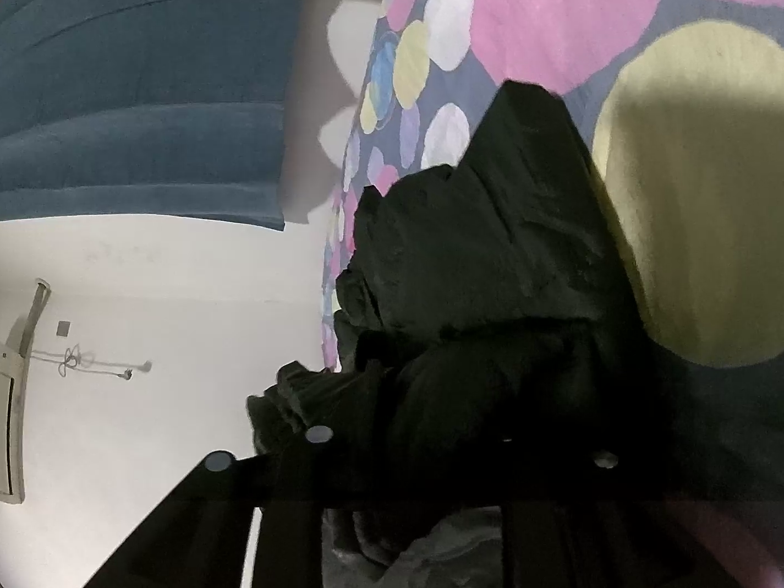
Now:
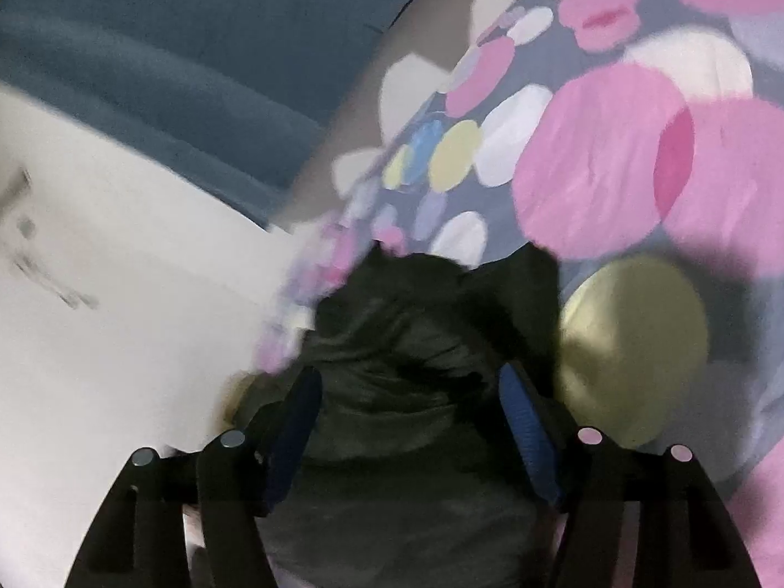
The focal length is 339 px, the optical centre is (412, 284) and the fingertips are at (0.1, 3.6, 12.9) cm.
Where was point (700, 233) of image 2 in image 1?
out of view
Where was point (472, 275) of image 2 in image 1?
[458, 166]
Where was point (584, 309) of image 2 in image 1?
[621, 134]
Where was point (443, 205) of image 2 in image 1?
[417, 116]
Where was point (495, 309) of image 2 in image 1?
[494, 182]
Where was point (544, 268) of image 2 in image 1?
[538, 105]
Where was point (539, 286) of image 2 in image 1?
[536, 127]
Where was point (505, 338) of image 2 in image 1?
[526, 214]
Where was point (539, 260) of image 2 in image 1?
[526, 95]
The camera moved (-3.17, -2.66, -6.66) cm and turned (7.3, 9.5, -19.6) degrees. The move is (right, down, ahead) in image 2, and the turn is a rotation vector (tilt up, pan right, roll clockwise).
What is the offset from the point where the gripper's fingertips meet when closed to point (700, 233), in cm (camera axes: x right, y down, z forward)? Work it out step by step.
Same point in image 1: out of view, so can't triangulate
Depth ≈ 11.7 cm
Right of the camera ≈ 13.9 cm
Down from the camera ≈ -2.5 cm
From the fingertips = (right, down, depth) - fingertips = (13.9, -2.5, 11.7) - (0.1, 3.6, 12.9) = (13.8, -6.1, -1.2) cm
Is that point where the fingertips would close? no
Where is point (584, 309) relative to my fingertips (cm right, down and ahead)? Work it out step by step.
Same point in image 1: (621, 134)
Lens distortion: too large to triangulate
Depth ≈ 17.0 cm
Right of the camera ≈ 9.5 cm
Down from the camera ≈ 1.4 cm
From the fingertips = (right, down, depth) - fingertips = (9.5, 1.4, 17.0) - (0.1, 3.6, 12.9) = (9.4, -2.2, 4.1) cm
Is that point where the fingertips would close? no
